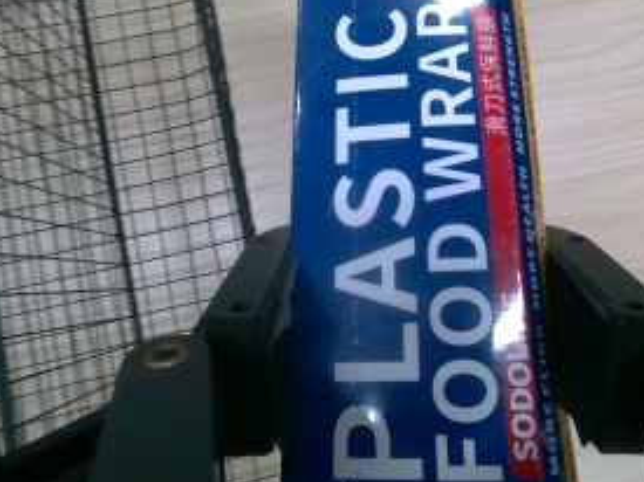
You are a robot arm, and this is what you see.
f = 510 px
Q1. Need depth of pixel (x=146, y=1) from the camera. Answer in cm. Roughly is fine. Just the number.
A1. 30

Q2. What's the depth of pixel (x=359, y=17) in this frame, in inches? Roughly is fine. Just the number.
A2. 4

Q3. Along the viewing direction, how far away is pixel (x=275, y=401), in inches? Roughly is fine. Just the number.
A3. 3

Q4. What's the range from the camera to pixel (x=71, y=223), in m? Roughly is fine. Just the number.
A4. 0.29

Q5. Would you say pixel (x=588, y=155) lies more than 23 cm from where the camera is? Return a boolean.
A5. True

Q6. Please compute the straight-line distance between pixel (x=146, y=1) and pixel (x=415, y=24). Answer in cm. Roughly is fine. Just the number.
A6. 25

